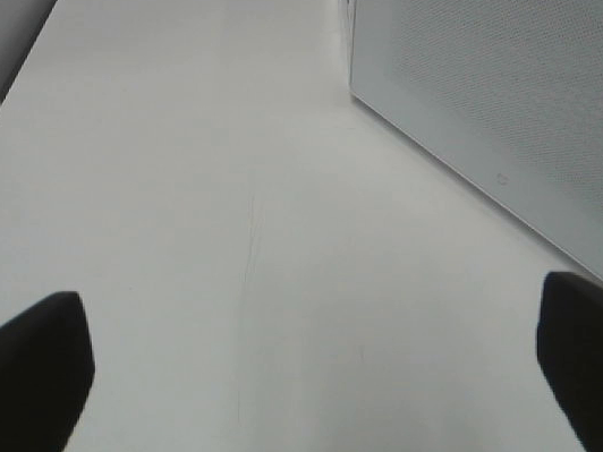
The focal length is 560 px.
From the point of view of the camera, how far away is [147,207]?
0.47 m

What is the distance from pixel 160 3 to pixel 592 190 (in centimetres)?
52.0

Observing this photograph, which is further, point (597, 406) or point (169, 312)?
point (169, 312)

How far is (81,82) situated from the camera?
1.873 feet

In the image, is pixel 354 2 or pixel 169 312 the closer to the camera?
pixel 169 312

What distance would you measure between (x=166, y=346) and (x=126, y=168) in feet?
0.58

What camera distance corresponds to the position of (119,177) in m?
0.49

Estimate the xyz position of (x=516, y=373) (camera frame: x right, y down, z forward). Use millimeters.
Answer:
(141, 96, 375)

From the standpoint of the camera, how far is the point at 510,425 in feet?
1.17

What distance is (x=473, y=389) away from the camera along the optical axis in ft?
1.21

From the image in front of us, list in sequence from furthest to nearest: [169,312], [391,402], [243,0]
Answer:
1. [243,0]
2. [169,312]
3. [391,402]

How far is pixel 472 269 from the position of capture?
16.67 inches

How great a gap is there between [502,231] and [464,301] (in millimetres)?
75

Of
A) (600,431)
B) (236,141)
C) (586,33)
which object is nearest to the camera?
(600,431)

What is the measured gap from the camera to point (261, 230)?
17.77 inches

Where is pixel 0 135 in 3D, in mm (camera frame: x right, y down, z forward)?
(-278, -85, 526)

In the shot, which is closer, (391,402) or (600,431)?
(600,431)

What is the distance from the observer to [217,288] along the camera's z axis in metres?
0.42

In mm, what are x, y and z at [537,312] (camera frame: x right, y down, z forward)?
(168, 61, 401)

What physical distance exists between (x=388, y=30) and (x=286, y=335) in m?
0.25

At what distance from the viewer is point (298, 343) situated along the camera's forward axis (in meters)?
0.39

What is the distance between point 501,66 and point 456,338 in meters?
0.19

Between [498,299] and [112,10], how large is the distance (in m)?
0.53
